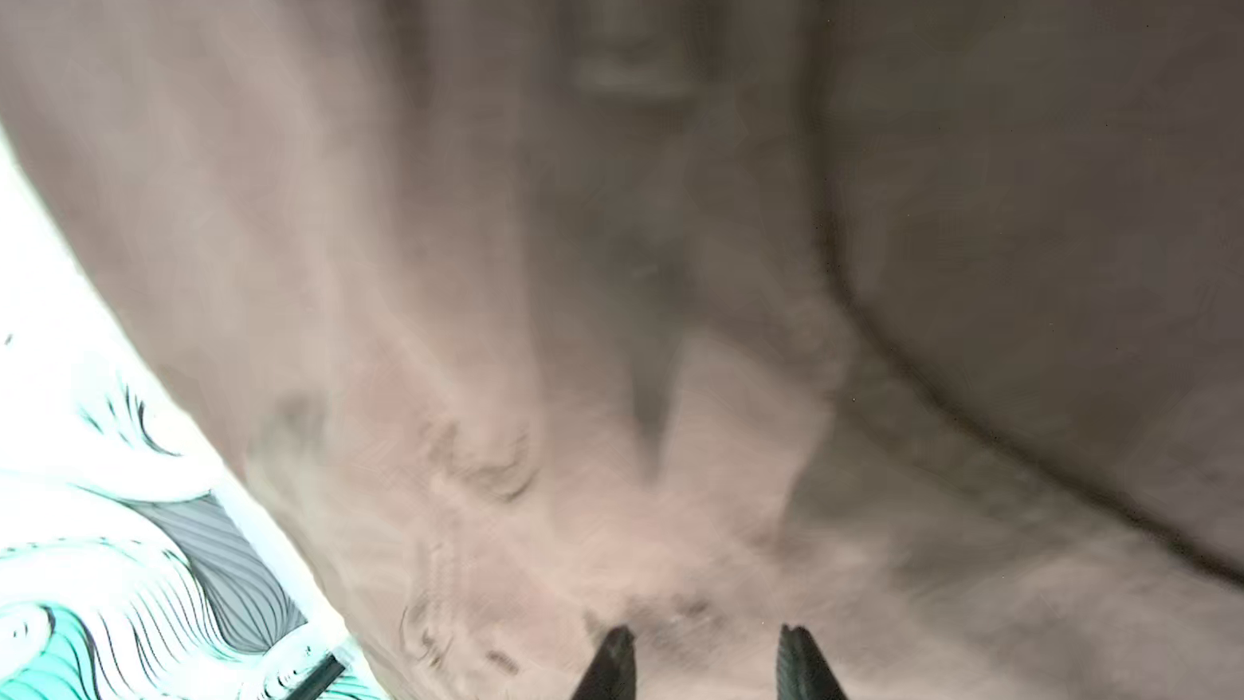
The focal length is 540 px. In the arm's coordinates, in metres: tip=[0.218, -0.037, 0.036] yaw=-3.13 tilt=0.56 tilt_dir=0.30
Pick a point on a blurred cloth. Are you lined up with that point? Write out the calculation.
Blurred cloth: pixel (994, 210)
Spot straight below the gripper: (762, 535)
Gap right in the picture ≈ 0.024 m
Gap up in the picture ≈ 0.073 m
Picture right, in the arm's axes = (cos(yaw), sin(yaw)) = (cos(-3.13), sin(-3.13)) = (-1.000, -0.012)
Picture up, in the arm's axes = (-sin(yaw), cos(yaw)) = (0.012, -1.000)
Move = gap right * picture right + gap up * picture up = 0.024 * (-1.000, -0.012) + 0.073 * (0.012, -1.000) = (-0.023, -0.073) m
New position = tip + move = (0.218, -0.037) + (-0.023, -0.073) = (0.195, -0.110) m
Length of the move = sqrt((-0.023)^2 + (-0.073)^2) = 0.077 m
Lined up (within 0.02 m)? 0.077 >= 0.02, so no
